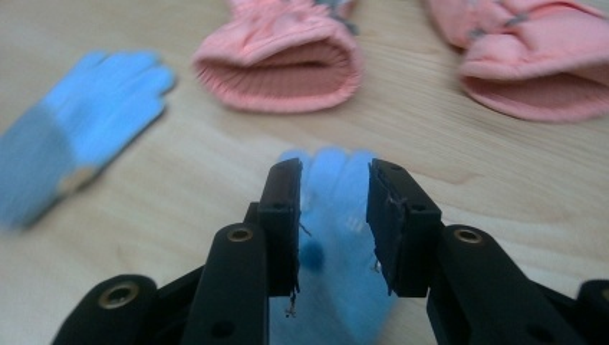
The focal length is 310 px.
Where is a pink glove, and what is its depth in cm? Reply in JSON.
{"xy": [277, 61], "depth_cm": 17.4}
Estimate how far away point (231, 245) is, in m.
0.07
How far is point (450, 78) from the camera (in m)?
0.22
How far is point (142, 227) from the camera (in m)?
0.16
